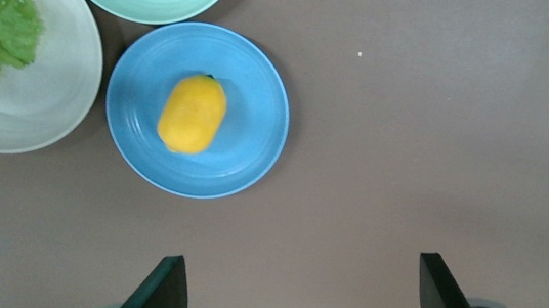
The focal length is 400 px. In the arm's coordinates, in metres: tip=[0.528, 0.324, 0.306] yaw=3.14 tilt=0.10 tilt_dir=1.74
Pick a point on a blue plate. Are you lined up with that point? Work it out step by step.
Blue plate: pixel (255, 125)
Going straight down, the gripper lands at: (312, 113)
Gap right in the picture ~ -0.065 m
Gap up in the picture ~ -0.009 m
Picture right, in the arm's axes = (cos(yaw), sin(yaw)) = (cos(3.14), sin(3.14)) = (-1.000, 0.002)
Picture up, in the arm's axes = (-sin(yaw), cos(yaw)) = (-0.002, -1.000)
Move = gap right * picture right + gap up * picture up = -0.065 * (-1.000, 0.002) + (-0.009) * (-0.002, -1.000) = (0.065, 0.009) m
New position = tip + move = (0.528, 0.324) + (0.065, 0.009) = (0.593, 0.333) m
Length of the move = sqrt(0.065**2 + 0.009**2) = 0.066 m
Lined up (within 0.02 m)? 0.066 >= 0.02, so no
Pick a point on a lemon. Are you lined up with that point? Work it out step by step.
Lemon: pixel (192, 114)
Going straight down, the gripper lands at: (312, 113)
Gap right in the picture ~ -0.117 m
Gap up in the picture ~ 0.017 m
Picture right, in the arm's axes = (cos(yaw), sin(yaw)) = (cos(3.14), sin(3.14)) = (-1.000, 0.002)
Picture up, in the arm's axes = (-sin(yaw), cos(yaw)) = (-0.002, -1.000)
Move = gap right * picture right + gap up * picture up = -0.117 * (-1.000, 0.002) + 0.017 * (-0.002, -1.000) = (0.117, -0.017) m
New position = tip + move = (0.528, 0.324) + (0.117, -0.017) = (0.645, 0.307) m
Length of the move = sqrt(0.117**2 + (-0.017)**2) = 0.118 m
Lined up (within 0.02 m)? 0.118 >= 0.02, so no
